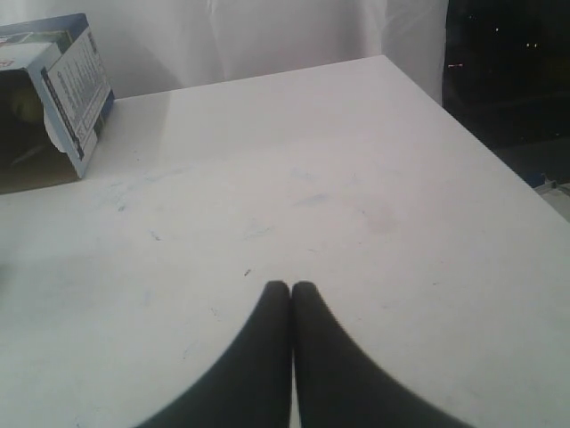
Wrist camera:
Input: What forward advance puts the fingertips level with the yellow tennis ball?
Output: 0.348 m
Input: Is the yellow tennis ball sitting left or right of the fingertips?
Output: left
